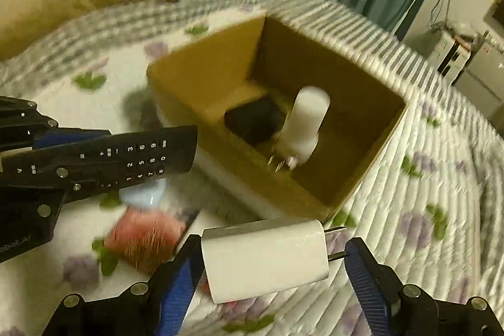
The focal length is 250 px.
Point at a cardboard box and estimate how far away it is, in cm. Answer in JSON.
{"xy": [256, 56], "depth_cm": 34.4}
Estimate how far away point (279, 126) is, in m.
0.30
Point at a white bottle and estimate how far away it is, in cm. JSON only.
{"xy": [297, 139], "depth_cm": 26.6}
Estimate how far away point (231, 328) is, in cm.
18.2
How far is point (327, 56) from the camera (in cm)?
28.6
